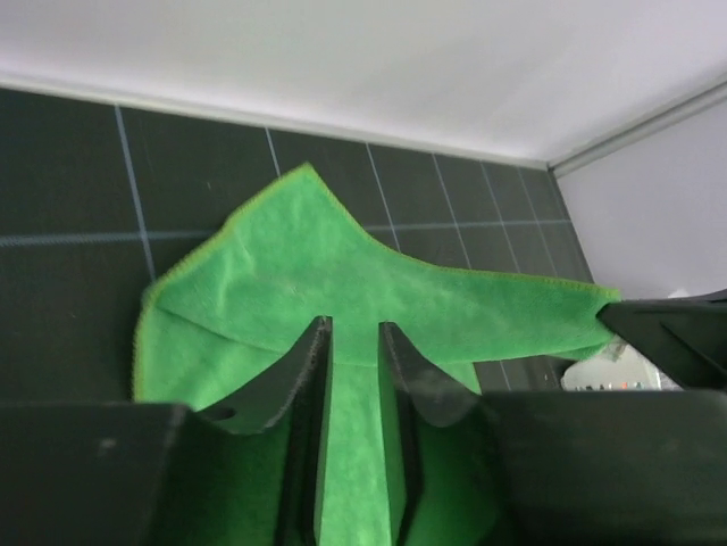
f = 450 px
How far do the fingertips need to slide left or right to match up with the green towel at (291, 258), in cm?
left 4.7 centimetres
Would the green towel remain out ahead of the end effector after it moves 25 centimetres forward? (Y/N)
N
